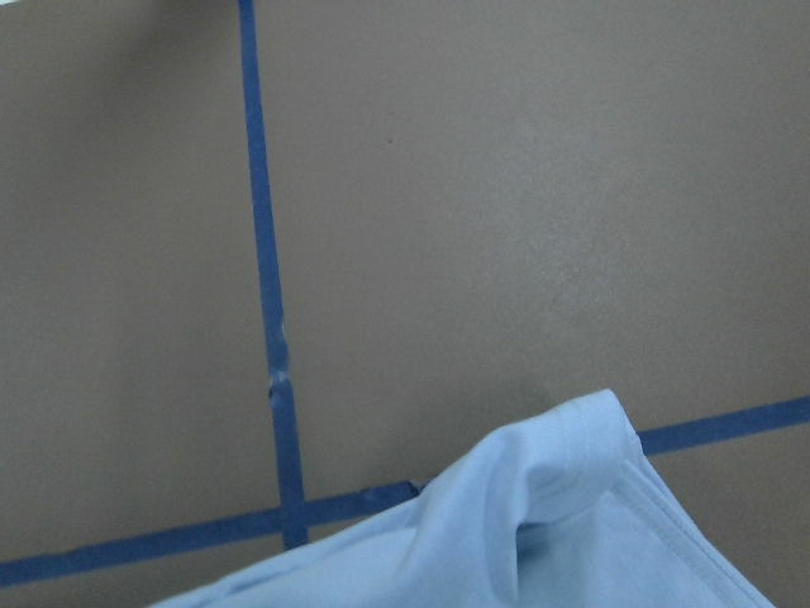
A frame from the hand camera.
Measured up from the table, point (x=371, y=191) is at 0.0 inches.
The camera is 9.4 inches above the table.
